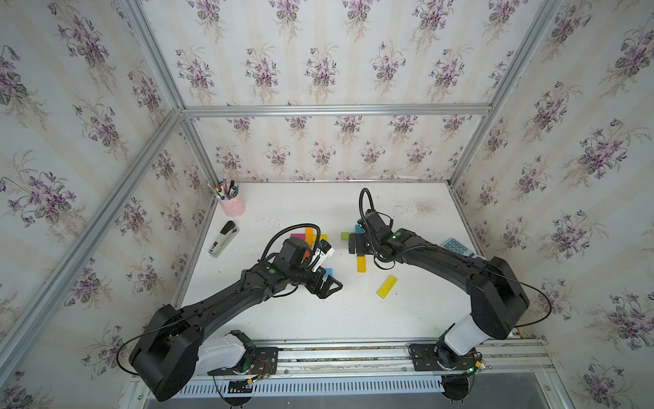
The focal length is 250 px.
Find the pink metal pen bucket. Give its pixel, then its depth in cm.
(234, 207), 104.6 cm
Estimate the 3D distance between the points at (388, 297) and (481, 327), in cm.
41.2
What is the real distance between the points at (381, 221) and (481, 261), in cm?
26.4
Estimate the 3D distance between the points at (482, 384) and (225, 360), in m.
0.711
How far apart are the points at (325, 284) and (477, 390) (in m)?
0.530
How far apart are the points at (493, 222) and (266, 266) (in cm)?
93.6
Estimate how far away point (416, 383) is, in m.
0.717
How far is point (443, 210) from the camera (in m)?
1.137
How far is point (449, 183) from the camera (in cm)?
127.8
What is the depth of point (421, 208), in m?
1.142
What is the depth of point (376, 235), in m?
0.677
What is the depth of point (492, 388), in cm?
71.1
